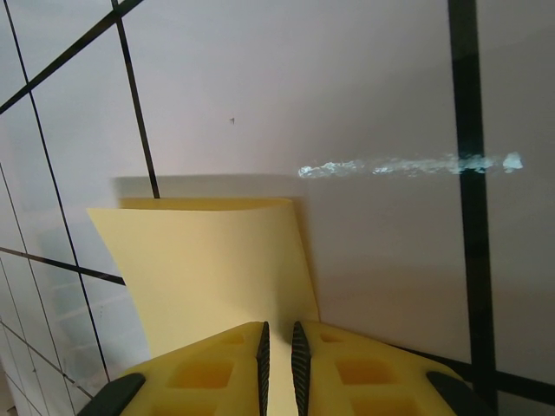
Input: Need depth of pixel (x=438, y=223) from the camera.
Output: 2.5 inches
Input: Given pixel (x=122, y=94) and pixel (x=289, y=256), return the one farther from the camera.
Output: pixel (x=122, y=94)
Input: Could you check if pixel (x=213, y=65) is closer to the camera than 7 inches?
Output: yes
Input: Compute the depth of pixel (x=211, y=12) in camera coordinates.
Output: 3.4 inches
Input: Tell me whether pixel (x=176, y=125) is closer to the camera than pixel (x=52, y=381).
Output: yes
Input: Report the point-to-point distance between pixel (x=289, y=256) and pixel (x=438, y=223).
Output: 1.4 inches
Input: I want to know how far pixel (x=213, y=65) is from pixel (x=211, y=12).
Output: 0.5 inches
